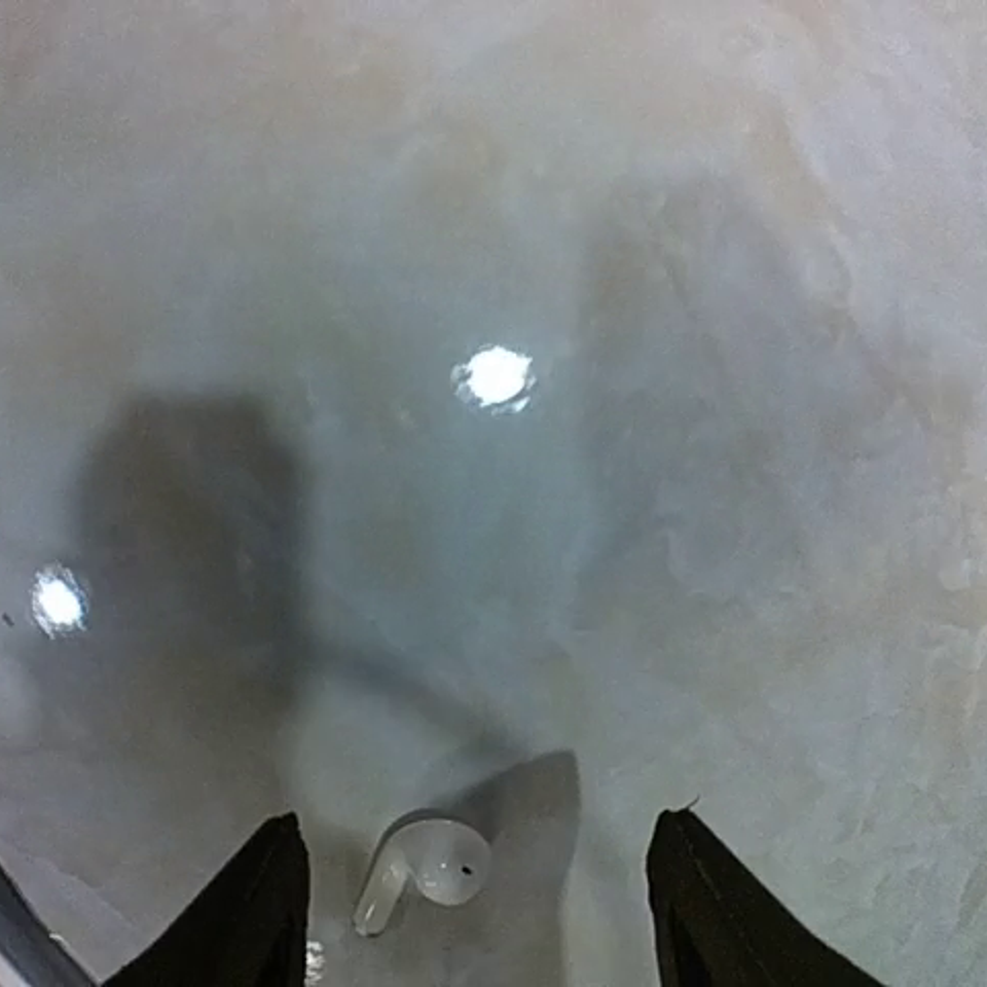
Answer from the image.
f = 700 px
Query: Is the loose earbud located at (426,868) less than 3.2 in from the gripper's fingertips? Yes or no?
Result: yes
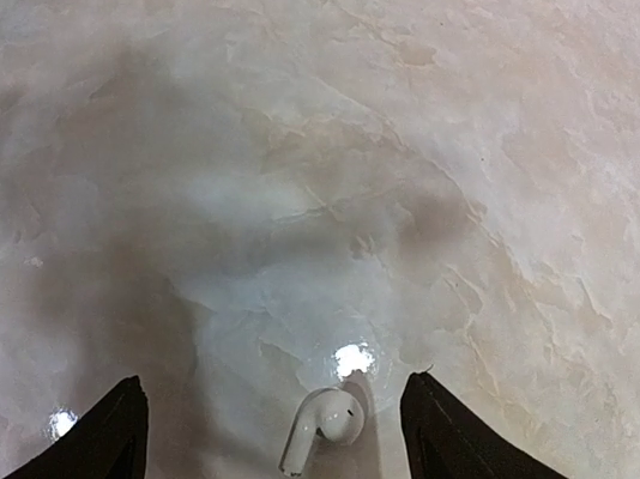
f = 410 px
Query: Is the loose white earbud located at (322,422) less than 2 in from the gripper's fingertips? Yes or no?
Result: yes
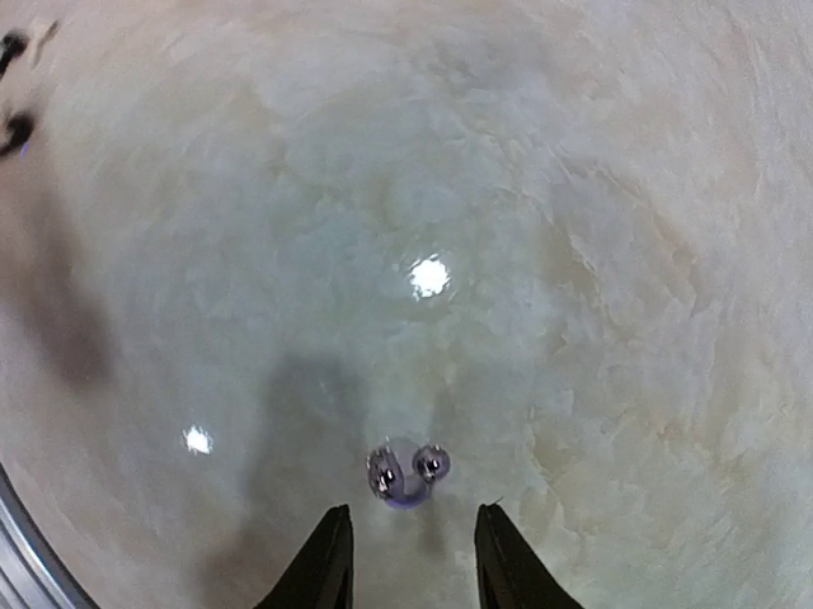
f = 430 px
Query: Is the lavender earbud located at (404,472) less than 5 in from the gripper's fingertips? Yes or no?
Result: yes
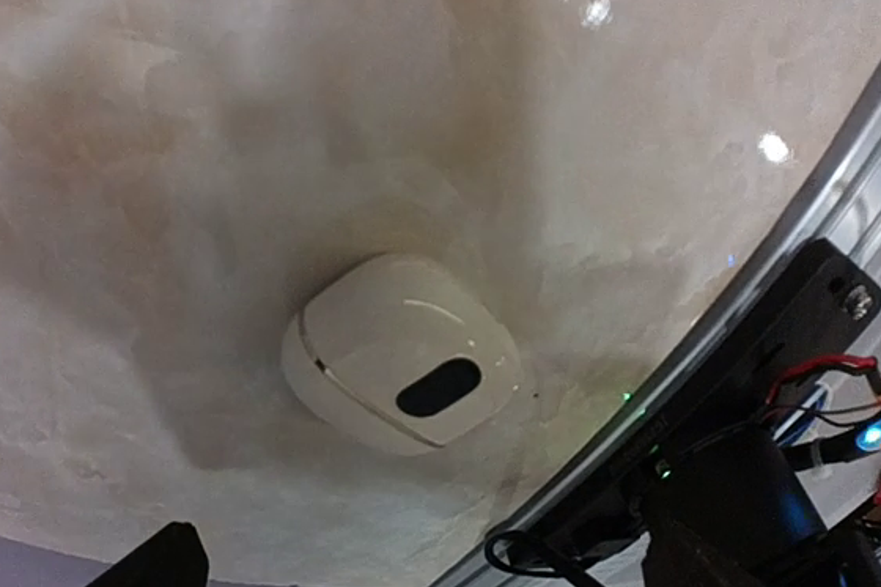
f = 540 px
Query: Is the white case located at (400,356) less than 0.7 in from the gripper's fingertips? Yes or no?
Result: no
